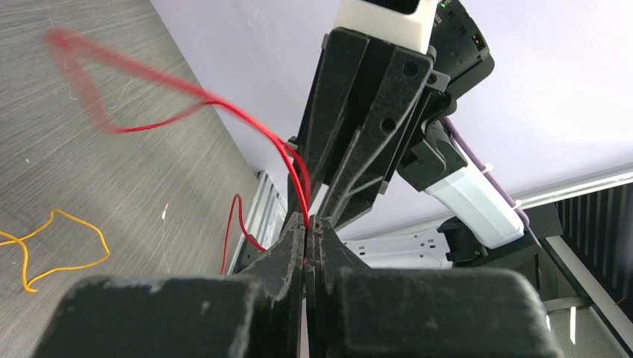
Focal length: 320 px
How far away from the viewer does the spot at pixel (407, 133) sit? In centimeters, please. 21 cm
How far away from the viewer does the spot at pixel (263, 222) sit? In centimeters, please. 70 cm
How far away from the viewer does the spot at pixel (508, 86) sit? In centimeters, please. 62 cm
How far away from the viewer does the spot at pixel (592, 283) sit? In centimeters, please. 334 cm
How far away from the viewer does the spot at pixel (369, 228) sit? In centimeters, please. 84 cm
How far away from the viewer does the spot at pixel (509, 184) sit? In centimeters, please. 74 cm
